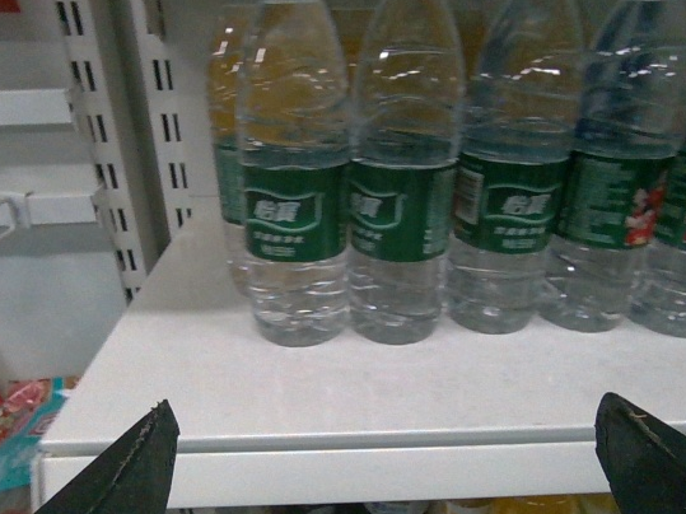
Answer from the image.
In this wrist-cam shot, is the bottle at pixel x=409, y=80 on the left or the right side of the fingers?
Right
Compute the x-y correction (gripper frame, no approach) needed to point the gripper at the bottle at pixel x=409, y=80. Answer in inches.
Right 1.2 in and up 1.6 in
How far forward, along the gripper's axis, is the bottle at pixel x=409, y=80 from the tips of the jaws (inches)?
8.4 in
